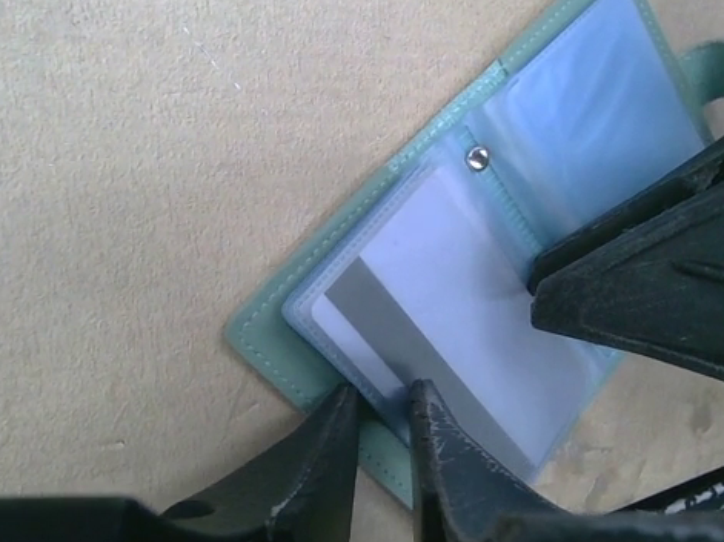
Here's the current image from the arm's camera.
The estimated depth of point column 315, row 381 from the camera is 5.9 inches.
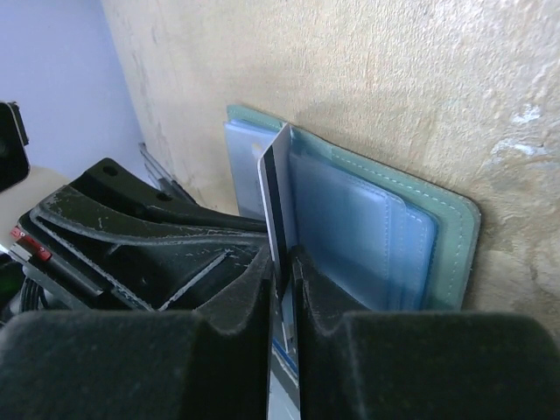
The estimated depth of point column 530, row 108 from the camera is 2.8 inches.
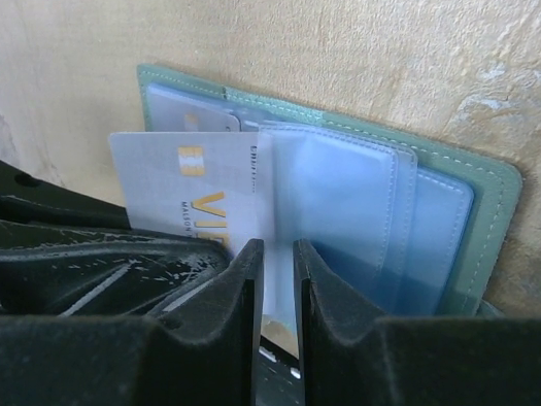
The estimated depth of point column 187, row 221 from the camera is 6.0 inches.
